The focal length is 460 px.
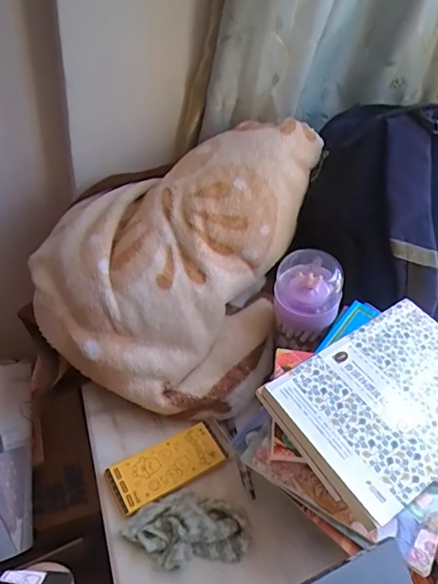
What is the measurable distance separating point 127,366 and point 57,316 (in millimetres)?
120

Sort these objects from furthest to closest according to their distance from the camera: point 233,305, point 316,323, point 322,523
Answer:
point 233,305 → point 316,323 → point 322,523

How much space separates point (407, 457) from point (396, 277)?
0.880 ft

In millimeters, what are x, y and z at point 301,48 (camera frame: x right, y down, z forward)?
(104, -305, 573)

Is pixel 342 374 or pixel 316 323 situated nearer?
pixel 342 374

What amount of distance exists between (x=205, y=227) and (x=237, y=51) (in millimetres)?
219

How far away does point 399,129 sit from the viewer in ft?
1.87

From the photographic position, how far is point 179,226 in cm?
58.1

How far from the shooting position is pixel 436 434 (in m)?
0.43

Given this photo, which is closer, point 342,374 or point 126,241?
point 342,374

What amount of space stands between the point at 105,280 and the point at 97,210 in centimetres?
10.9

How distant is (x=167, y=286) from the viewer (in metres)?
0.58

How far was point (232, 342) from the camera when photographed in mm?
616

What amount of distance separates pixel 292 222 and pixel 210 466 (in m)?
0.34

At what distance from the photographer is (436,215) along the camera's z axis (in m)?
0.60

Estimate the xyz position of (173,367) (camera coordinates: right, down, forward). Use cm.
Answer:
(-5.9, 9.7, 58.5)

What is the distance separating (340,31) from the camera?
0.60 m

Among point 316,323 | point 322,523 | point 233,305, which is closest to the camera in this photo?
point 322,523

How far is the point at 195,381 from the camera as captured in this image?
1.959ft

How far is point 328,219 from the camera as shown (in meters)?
0.66

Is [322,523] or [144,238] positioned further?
[144,238]

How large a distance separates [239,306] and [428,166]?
0.31 m

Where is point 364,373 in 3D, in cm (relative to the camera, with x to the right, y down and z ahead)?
(15.2, 8.5, 47.8)
